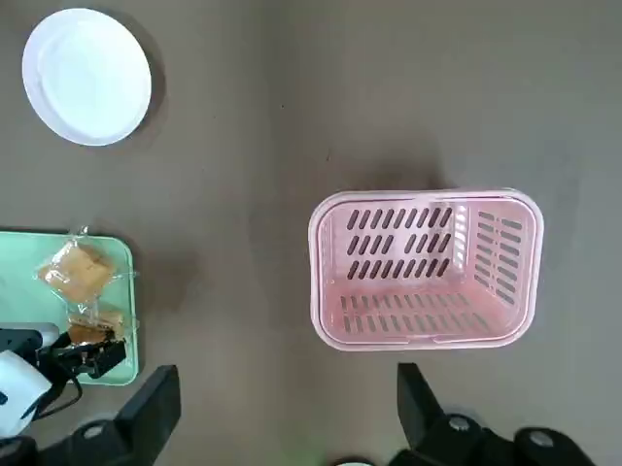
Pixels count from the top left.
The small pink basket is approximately 195 mm in width.
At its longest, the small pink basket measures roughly 275 mm.
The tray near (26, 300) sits 628 mm from the camera.
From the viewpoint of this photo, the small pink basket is 607 mm away.
